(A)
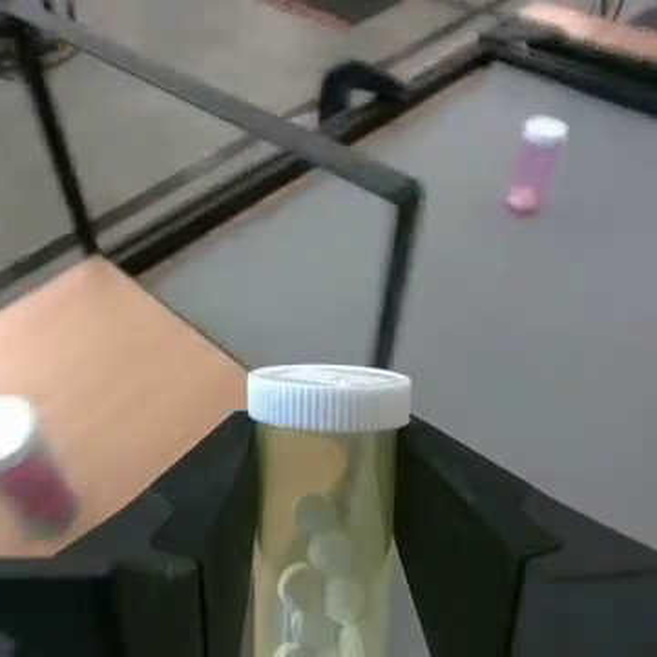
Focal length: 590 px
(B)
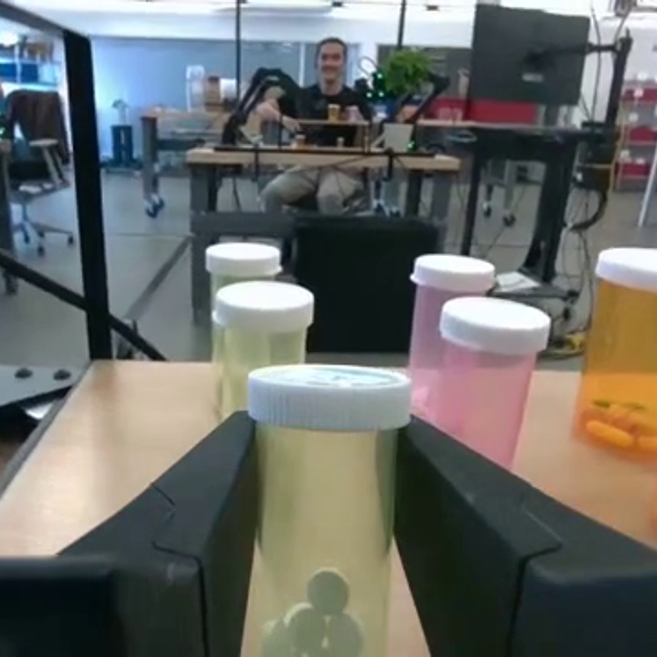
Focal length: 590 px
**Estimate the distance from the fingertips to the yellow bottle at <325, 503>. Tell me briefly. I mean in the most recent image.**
0.017 metres, roughly.

